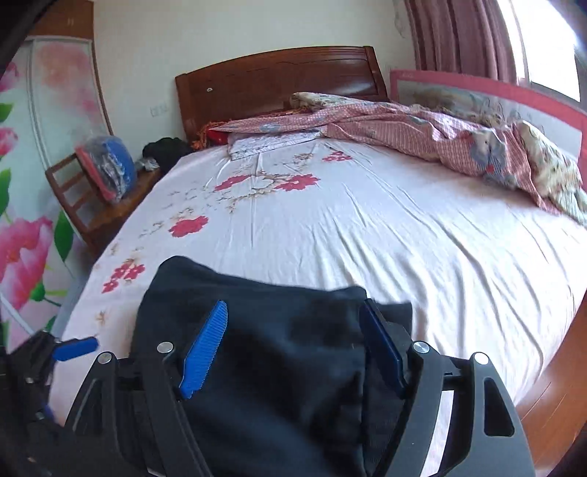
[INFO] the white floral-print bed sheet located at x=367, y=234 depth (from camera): 15 inches
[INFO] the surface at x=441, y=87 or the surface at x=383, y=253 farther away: the surface at x=441, y=87
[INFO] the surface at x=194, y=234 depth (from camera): 18 inches
